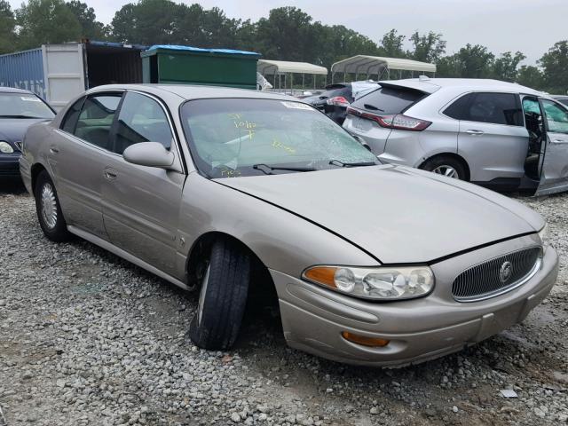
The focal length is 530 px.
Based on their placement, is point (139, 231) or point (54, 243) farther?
point (54, 243)

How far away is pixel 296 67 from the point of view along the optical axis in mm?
28812

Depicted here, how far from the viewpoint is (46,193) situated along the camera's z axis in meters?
4.79

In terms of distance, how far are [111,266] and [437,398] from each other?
2.76 metres

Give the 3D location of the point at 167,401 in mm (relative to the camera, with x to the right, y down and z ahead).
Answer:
(-564, 911, 2553)

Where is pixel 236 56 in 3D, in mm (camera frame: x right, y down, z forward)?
(-988, -3259, 11000)

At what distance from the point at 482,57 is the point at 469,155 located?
72.7 metres

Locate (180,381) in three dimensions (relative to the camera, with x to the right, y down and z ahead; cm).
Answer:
(-53, 86, 271)

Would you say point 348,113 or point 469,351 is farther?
point 348,113

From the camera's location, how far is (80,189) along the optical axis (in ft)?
13.6

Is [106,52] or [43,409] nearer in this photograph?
[43,409]

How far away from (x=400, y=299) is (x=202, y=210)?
4.06 ft

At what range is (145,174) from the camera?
11.3 ft

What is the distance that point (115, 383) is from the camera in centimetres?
268

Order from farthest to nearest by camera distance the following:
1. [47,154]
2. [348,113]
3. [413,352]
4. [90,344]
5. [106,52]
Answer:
[106,52] > [348,113] > [47,154] > [90,344] > [413,352]

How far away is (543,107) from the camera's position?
7.33m

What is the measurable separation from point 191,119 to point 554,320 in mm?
2789

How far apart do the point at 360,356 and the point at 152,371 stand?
44.3 inches

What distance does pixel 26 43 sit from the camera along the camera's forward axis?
234 ft

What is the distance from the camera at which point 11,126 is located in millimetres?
7301

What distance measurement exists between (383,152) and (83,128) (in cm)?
369

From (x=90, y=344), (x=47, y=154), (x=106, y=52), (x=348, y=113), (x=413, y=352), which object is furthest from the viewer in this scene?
(x=106, y=52)

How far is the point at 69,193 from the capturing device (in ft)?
14.1
